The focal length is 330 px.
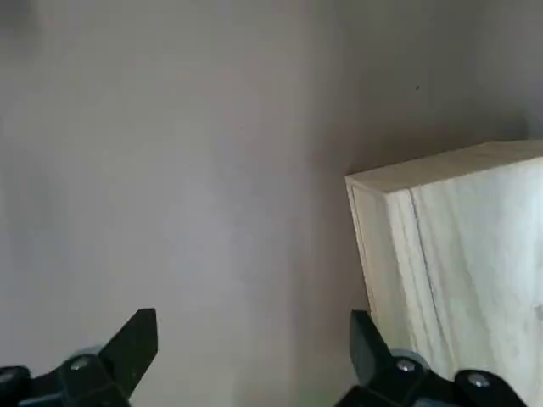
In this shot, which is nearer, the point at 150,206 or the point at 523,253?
the point at 523,253

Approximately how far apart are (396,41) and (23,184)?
26.83 inches

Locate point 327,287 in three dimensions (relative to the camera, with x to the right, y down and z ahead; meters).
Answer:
(0.100, 0.146, 0.602)

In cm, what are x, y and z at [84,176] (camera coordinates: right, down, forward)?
(-33.0, -5.5, 57.3)

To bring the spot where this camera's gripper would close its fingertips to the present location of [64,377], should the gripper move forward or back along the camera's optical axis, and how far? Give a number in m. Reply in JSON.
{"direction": "back", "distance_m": 0.064}

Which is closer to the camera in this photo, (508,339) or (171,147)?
(508,339)

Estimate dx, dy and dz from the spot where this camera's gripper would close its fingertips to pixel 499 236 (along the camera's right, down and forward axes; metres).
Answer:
(0.266, -0.019, 0.215)

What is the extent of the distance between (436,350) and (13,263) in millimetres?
712

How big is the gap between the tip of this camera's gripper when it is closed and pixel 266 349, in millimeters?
519

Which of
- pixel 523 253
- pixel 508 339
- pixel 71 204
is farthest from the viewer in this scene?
pixel 71 204

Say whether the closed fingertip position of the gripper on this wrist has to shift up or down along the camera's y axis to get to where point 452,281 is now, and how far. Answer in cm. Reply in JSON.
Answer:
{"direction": "down", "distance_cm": 3.4}

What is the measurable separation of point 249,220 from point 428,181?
1.001 feet

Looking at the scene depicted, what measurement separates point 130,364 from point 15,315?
0.683 metres

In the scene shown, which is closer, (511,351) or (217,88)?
(511,351)

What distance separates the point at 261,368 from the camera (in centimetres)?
63.4

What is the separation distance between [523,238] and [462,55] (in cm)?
32.1

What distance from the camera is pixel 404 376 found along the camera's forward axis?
0.092 metres

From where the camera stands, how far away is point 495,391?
8.7cm

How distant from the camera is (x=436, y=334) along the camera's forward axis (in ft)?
1.275

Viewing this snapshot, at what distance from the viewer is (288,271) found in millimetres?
597

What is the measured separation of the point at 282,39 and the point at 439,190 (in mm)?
345

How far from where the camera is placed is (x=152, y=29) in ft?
1.729

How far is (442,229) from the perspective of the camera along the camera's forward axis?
368mm

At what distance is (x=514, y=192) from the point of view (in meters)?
0.362

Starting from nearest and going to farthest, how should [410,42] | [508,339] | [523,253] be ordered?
[523,253], [508,339], [410,42]

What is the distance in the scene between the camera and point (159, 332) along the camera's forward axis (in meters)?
0.624

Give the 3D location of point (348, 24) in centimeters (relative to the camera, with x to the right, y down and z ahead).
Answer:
(12.0, -29.3, 52.0)
